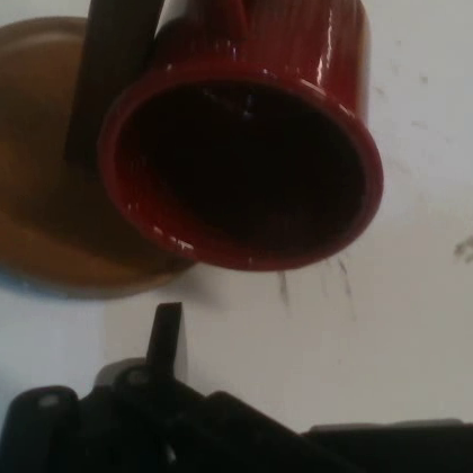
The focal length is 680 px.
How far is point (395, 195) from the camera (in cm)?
37.2
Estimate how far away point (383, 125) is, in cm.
39.8
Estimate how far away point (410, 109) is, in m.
0.412
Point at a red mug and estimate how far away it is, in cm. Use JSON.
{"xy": [240, 160], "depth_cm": 31.0}
